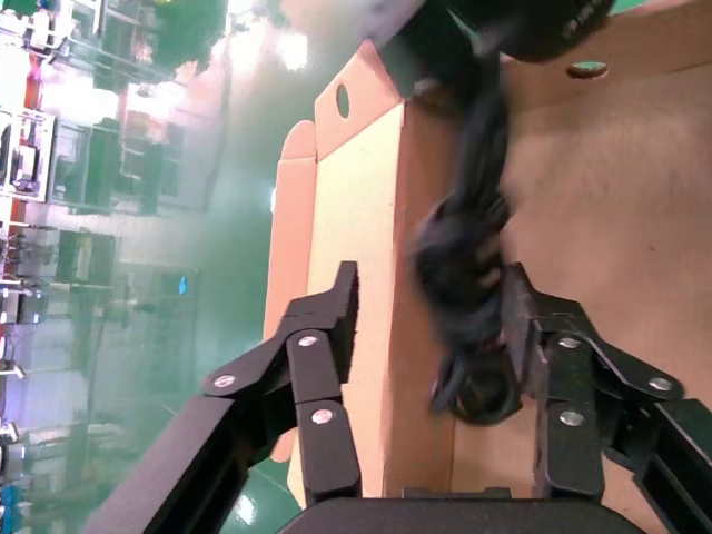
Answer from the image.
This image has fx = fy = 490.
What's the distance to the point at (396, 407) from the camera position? 269 mm
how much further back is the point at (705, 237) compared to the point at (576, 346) 73 mm
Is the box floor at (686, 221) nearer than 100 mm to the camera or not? no
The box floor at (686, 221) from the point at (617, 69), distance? 76 mm
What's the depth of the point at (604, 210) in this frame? 222 mm
